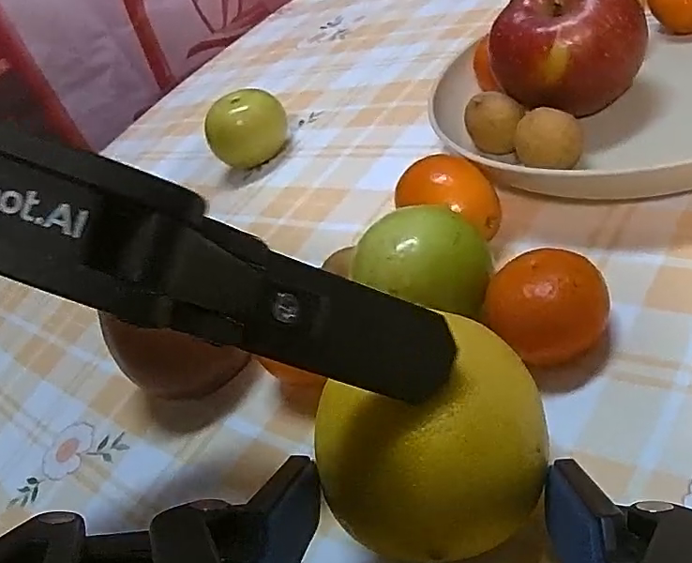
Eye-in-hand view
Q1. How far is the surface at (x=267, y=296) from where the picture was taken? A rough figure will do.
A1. ~12 cm

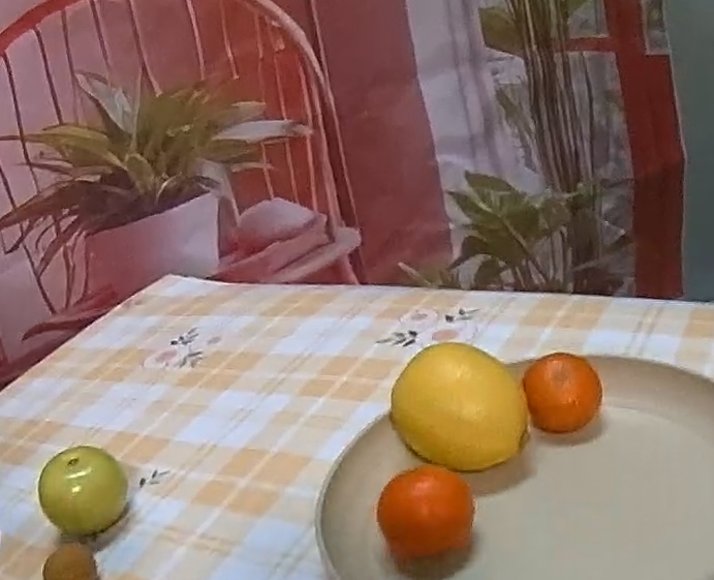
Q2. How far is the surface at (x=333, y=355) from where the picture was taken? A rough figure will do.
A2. ~51 cm

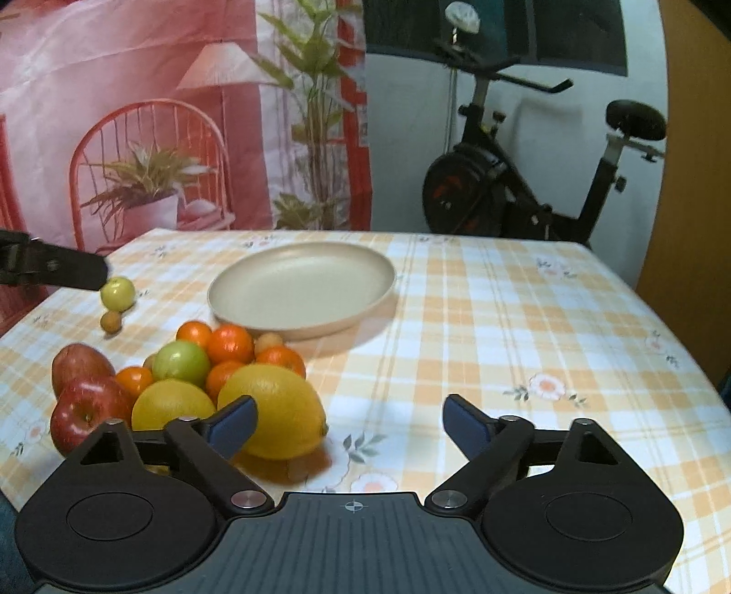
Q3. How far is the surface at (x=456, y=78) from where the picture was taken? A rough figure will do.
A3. ~136 cm

